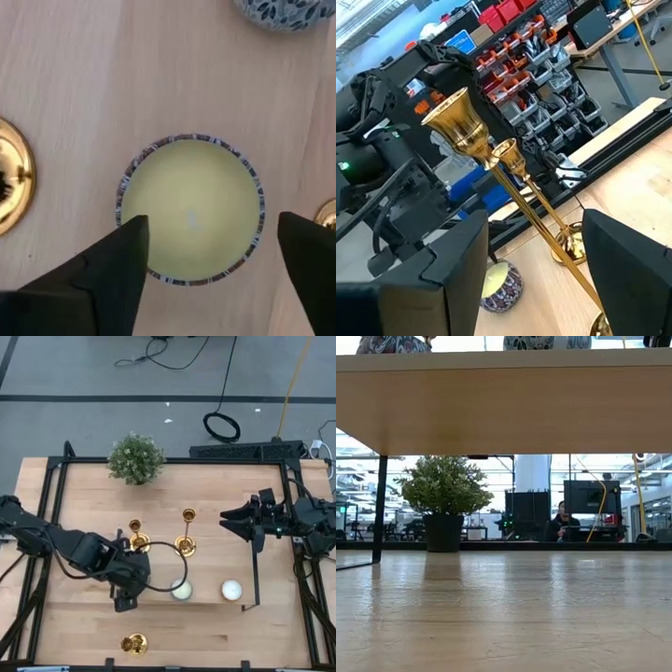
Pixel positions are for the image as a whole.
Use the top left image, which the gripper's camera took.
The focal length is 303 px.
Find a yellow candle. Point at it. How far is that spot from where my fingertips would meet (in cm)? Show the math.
Where the fingertips would meet: at (211, 224), depth ≈ 11.0 cm
Yellow candle: at (190, 207), depth ≈ 12.7 cm
Ahead = object depth - fingertip depth = 12.7 - 11.0 = 1.7 cm
Right of the fingertips ≈ -0.7 cm
Down from the fingertips ≈ -0.4 cm
Straight-line distance = √(ahead² + right² + down²) = √(1.7² + (-0.7)² + (-0.4)²) = 1.9 cm
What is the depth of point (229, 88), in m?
0.154
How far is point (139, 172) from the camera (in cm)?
12.0
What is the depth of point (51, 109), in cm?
15.1
